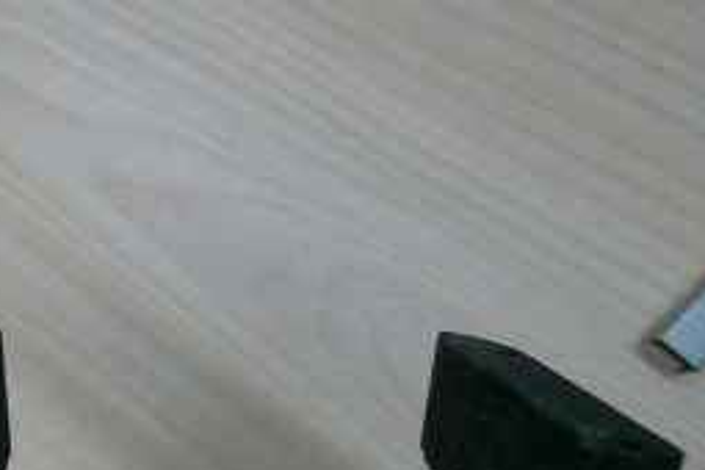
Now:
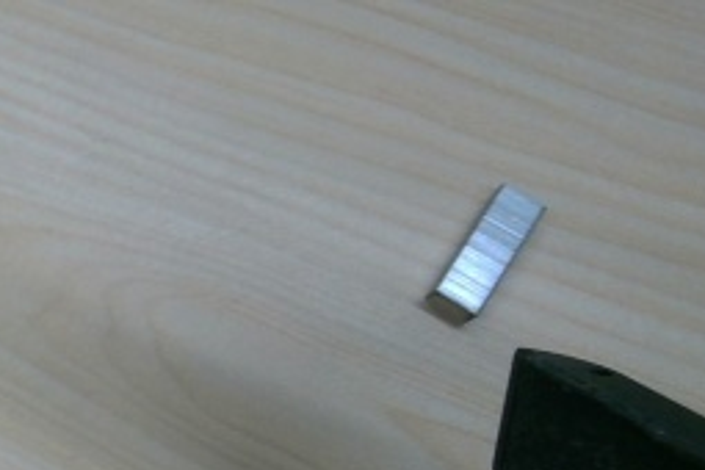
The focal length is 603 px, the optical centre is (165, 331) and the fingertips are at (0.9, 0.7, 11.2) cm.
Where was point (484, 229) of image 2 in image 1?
out of view
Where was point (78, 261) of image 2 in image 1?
[306, 241]
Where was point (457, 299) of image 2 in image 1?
[680, 350]
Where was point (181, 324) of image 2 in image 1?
[398, 321]
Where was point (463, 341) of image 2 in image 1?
[671, 391]
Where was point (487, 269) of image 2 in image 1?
out of view
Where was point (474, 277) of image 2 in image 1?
[702, 333]
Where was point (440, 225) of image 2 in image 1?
[667, 277]
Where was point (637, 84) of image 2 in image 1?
out of view
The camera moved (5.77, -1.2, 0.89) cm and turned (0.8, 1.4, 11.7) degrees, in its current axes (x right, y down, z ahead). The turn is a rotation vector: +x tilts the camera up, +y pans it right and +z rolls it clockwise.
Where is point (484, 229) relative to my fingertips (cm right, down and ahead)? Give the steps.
In image 1: out of view, so can't triangulate
Depth by eye ≈ 15.8 cm
Right of the camera = (x - centre x) × depth / focal length = (484 - 165) × 15.8 / 603 = 8.4 cm
Down from the camera = (y - centre y) × depth / focal length = (229 - 331) × 15.8 / 603 = -2.7 cm
From the fingertips = (right, down, depth) - fingertips = (8.4, -2.7, 15.8) - (0.9, 0.7, 11.2) = (7.5, -3.4, 4.6) cm
Between the fingers? no
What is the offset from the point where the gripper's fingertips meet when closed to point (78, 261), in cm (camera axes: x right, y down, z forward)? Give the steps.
In image 1: (306, 241)
Lens distortion: small
Without the rotation = (306, 241) rotated by (-0.8, -1.4, -11.7) degrees = (270, 225)
Shift in x = 270 - 78 = 192 px
Pixels from centre = 270 - 165 = 105 px
Depth = (focal length × move right - pixels from centre × move ahead) / shift = (603 × 5.77 - 105 × 0.89) / 192 = (3479.31 - 93.45) / 192 = 3385.86 / 192 = 17.6 cm
Right of the camera = (x - centre x) × depth / focal length = (78 - 165) × 17.6 / 603 = -2.5 cm
Down from the camera = (y - centre y) × depth / focal length = (261 - 331) × 17.6 / 603 = -2.0 cm
From the fingertips = (right, down, depth) - fingertips = (-2.5, -2.0, 17.6) - (0.9, 0.7, 11.2) = (-3.4, -2.7, 6.4) cm
Between the fingers? no
